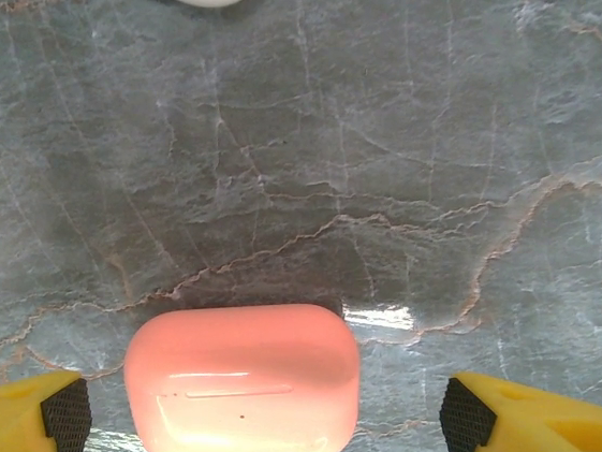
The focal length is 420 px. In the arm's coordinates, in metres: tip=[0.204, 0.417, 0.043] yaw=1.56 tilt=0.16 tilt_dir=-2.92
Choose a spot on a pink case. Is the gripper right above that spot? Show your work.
Pink case: pixel (241, 384)
Where the gripper would land: (266, 370)
Error right in the image ≈ -0.006 m
Error up in the image ≈ -0.003 m
Image right, in the arm's axes = (cos(yaw), sin(yaw)) = (cos(1.56), sin(1.56)) = (0.011, 1.000)
Image up, in the arm's axes = (-sin(yaw), cos(yaw)) = (-1.000, 0.011)
Move = error right × image right + error up × image up = -0.006 × (0.011, 1.000) + (-0.003) × (-1.000, 0.011) = (0.003, -0.006) m
Target = tip + move = (0.204, 0.417) + (0.003, -0.006) = (0.207, 0.411) m
Length of the move = √(0.003² + (-0.006)²) = 0.007 m
Lined up (within 0.02 m)? 0.007 < 0.02, so yes
